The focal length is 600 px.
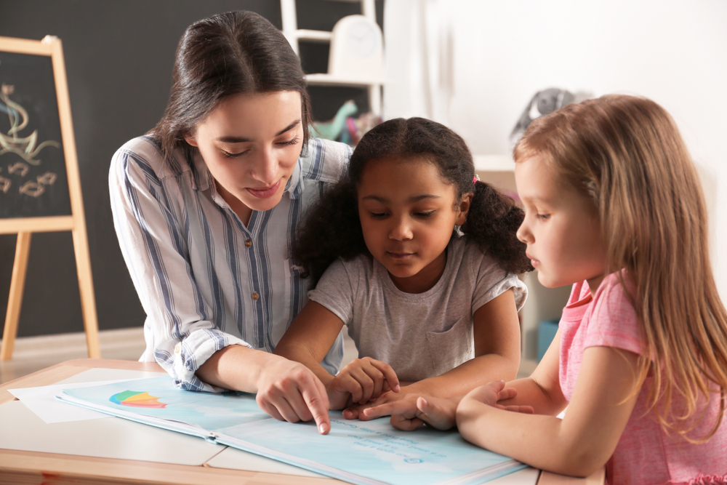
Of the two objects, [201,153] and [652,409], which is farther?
[201,153]

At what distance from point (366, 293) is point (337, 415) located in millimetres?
317

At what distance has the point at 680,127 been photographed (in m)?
2.06

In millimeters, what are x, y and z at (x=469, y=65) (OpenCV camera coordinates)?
(585, -977, 3336)

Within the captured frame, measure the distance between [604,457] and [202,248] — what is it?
726 mm

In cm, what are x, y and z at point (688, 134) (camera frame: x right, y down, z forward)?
(112, -37, 208)

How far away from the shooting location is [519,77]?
3.00 m

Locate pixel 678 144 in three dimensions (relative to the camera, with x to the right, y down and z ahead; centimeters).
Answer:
(33, -10, 64)

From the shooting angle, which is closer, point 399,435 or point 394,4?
point 399,435

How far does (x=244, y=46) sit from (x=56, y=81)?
2.03 m

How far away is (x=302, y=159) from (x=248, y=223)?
0.16 metres

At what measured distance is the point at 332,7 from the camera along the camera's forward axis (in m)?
3.44

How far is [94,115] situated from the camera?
3029mm

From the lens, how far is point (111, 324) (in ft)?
10.3

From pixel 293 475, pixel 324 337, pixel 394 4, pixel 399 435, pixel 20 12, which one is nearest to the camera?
pixel 293 475

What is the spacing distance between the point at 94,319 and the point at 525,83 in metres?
2.26

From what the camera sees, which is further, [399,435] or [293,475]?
[399,435]

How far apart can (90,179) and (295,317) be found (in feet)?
7.79

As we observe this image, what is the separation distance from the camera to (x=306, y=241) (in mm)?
1074

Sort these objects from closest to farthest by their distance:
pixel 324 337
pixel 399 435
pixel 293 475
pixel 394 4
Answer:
pixel 293 475, pixel 399 435, pixel 324 337, pixel 394 4

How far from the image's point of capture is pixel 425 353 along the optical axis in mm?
1036

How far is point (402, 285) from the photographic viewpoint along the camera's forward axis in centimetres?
107

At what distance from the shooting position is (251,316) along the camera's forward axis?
3.62 feet
